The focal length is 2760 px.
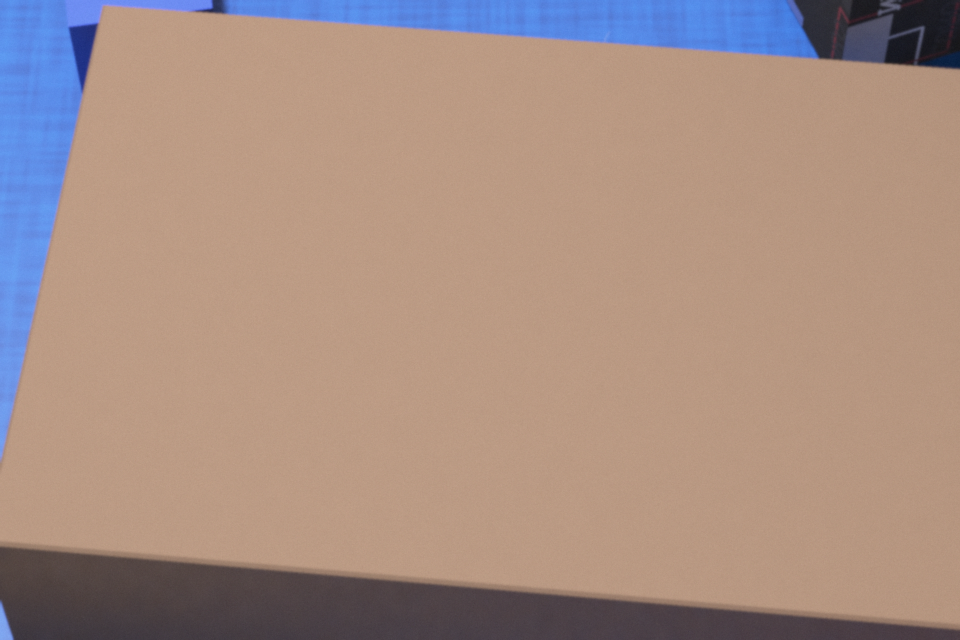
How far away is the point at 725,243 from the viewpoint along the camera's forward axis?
24.06 inches

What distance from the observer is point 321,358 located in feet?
1.953

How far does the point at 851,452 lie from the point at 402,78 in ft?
0.455

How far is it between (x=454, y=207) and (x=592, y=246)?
32mm

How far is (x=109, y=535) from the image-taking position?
1.876ft

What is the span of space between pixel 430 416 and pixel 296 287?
44 millimetres

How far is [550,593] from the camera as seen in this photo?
22.24 inches

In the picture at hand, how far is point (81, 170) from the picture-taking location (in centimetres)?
62.3

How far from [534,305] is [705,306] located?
37 mm

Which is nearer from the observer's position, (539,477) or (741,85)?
(539,477)

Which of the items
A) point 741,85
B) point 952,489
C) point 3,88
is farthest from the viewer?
point 3,88

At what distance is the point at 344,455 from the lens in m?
0.582

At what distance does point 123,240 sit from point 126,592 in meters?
0.081

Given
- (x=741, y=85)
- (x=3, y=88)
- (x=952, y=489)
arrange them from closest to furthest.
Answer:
(x=952, y=489) → (x=741, y=85) → (x=3, y=88)

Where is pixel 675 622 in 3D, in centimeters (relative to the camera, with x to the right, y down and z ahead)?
(4.0, 6.2, 57.0)

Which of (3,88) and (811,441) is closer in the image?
(811,441)

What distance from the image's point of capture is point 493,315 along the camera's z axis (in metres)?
0.601

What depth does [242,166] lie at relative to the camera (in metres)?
0.623

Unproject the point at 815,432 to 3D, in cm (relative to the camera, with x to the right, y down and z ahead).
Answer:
(7.1, 2.4, 58.5)

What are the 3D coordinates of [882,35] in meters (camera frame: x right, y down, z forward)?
(0.100, -0.070, 0.682)

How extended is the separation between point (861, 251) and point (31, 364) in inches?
7.22

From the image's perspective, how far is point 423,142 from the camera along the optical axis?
62.6cm

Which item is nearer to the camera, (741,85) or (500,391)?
(500,391)
